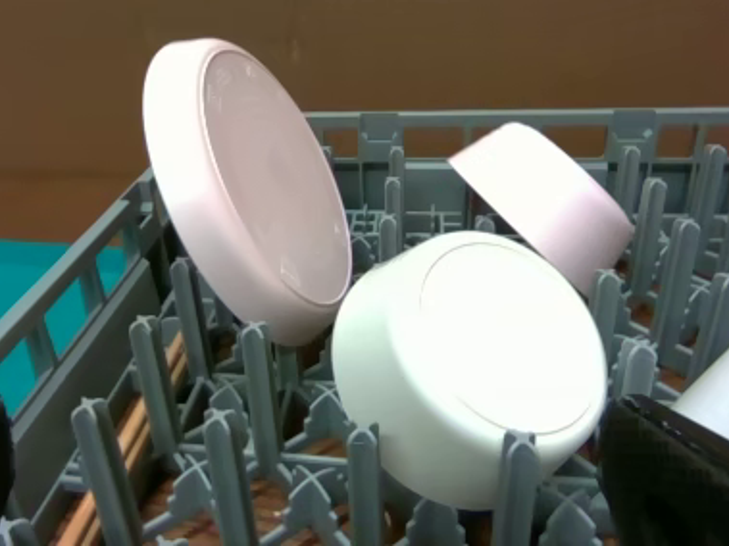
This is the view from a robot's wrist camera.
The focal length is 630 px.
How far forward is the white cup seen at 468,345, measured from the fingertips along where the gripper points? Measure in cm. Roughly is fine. Approximately 13 cm
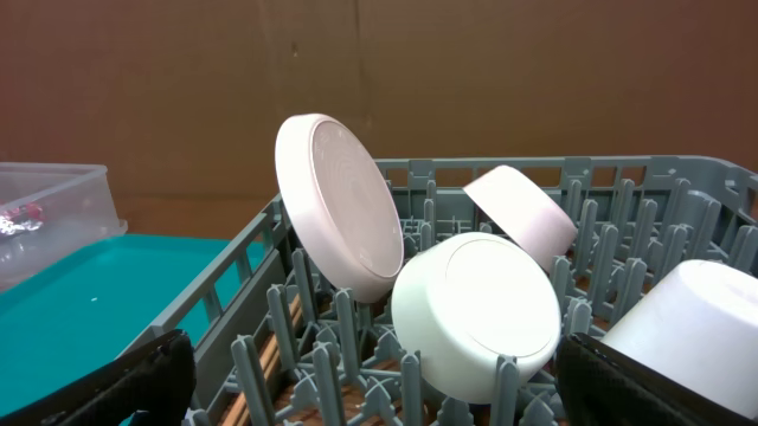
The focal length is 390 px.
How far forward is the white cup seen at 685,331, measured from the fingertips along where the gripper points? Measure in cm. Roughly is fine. Approximately 8 cm
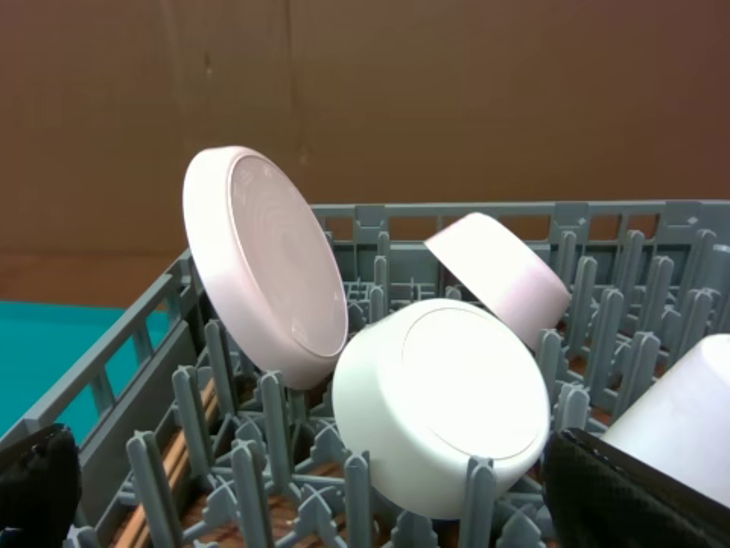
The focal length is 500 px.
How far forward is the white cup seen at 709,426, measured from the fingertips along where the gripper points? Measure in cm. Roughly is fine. Approximately 8 cm
